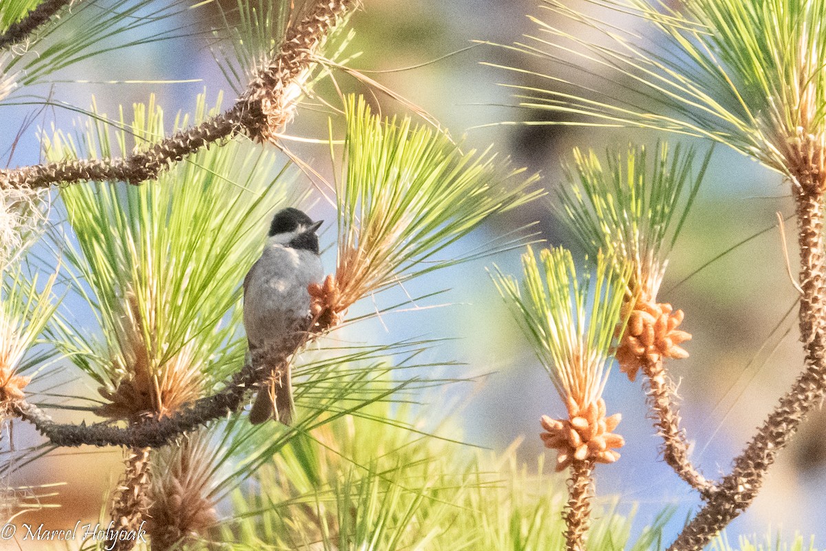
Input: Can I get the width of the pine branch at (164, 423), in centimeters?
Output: About 1.1 centimeters, judging by the image.
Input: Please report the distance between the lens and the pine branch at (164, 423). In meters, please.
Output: It's 0.555 meters away.
